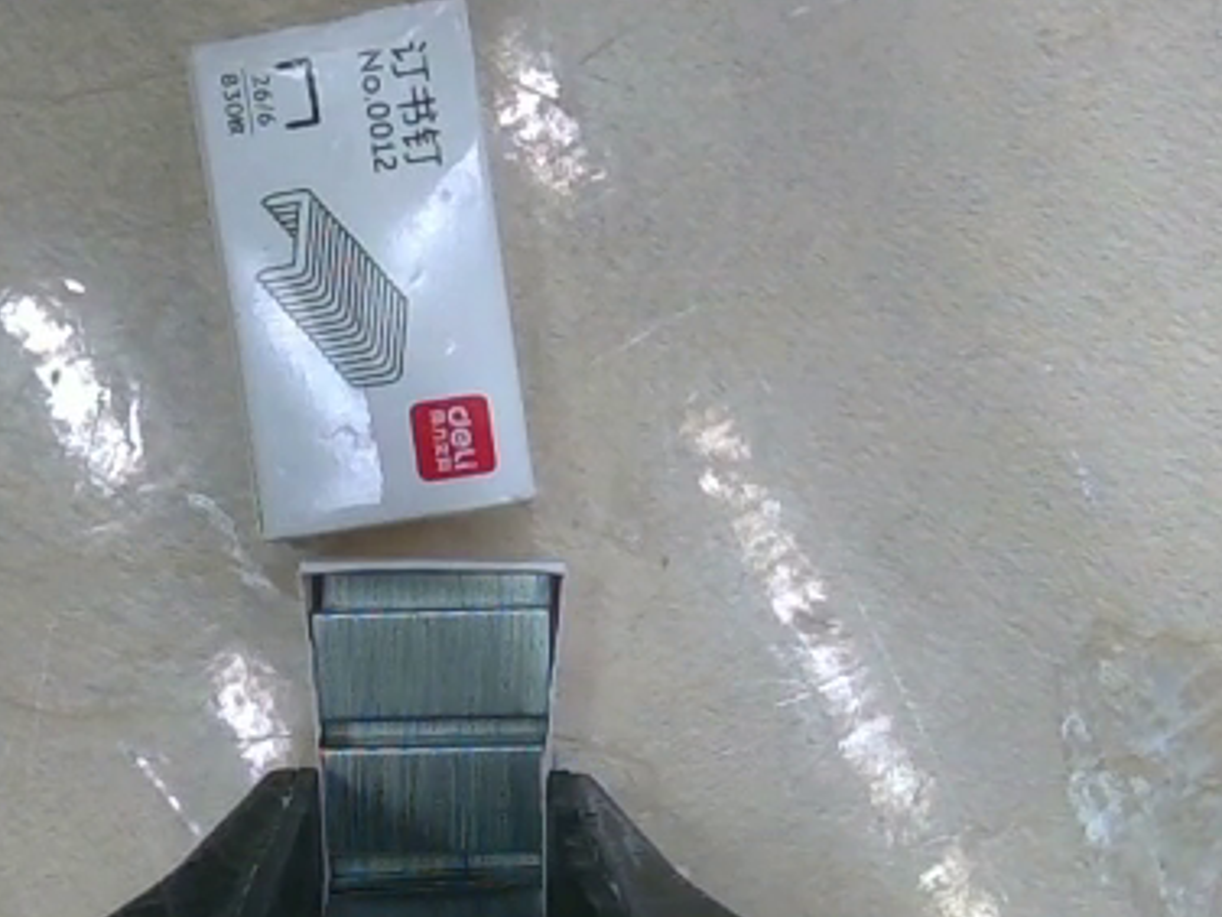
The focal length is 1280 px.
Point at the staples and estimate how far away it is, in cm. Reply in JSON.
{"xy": [427, 684], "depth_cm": 14.1}
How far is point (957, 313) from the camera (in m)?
0.150
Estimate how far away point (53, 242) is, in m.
0.153
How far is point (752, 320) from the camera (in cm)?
15.1
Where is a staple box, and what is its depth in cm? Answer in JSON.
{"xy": [359, 271], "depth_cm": 13.6}
